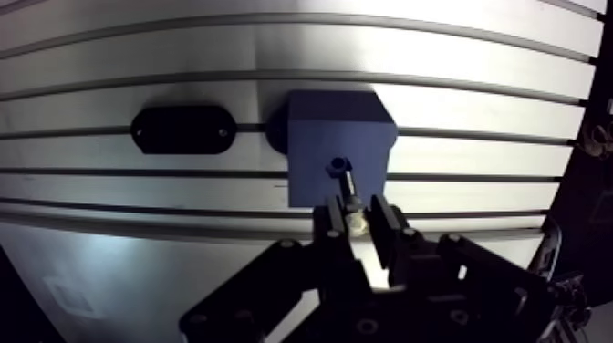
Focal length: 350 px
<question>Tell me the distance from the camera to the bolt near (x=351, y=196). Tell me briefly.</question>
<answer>Somewhere near 0.185 m.</answer>
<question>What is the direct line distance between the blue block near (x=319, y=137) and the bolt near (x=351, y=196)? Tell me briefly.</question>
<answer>Around 0.072 m.</answer>
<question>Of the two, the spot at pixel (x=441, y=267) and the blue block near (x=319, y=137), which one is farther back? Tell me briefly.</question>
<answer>I'd go with the blue block near (x=319, y=137).</answer>
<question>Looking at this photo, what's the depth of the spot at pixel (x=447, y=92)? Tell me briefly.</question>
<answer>Close to 0.292 m.</answer>
